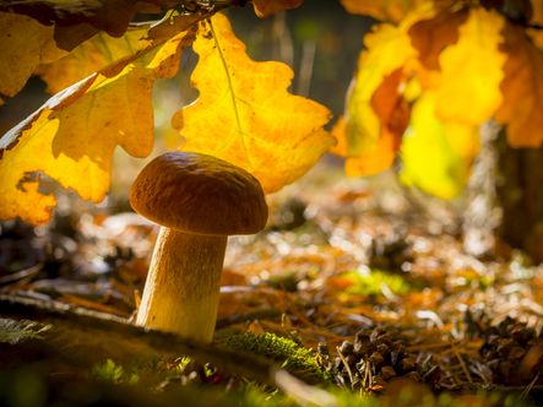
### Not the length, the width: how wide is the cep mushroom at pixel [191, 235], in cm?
7.0 cm

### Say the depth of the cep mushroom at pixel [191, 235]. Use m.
0.366 m

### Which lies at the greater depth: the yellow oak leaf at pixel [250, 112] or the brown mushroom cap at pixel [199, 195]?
The yellow oak leaf

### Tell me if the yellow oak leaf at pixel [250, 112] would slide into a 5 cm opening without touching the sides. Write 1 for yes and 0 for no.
0

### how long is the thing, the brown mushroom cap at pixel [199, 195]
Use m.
0.071 m

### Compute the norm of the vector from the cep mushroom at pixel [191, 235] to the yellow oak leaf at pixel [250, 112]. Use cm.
8.3 cm

